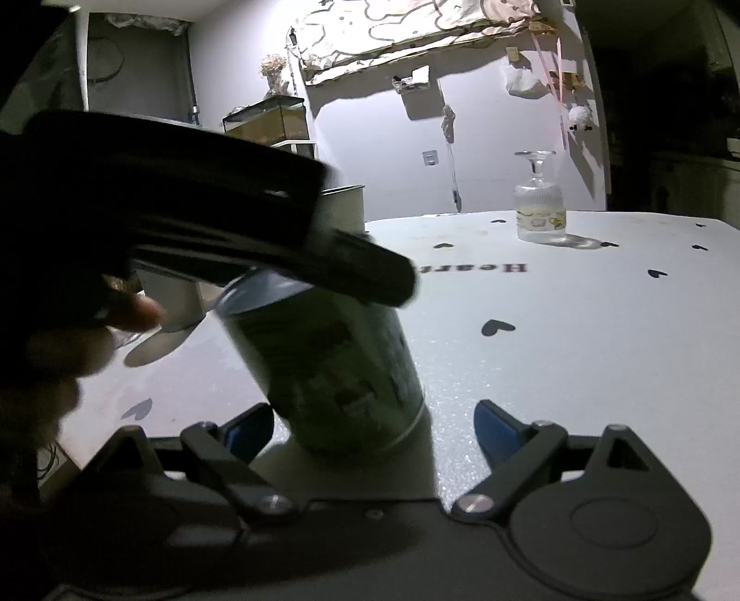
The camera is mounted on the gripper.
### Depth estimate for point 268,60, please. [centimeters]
102.1 cm

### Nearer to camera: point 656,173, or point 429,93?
Point 429,93

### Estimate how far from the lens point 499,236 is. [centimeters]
45.4 cm

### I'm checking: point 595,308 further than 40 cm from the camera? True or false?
False

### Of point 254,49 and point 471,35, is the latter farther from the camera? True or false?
False

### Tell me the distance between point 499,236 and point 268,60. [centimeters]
123.6 cm

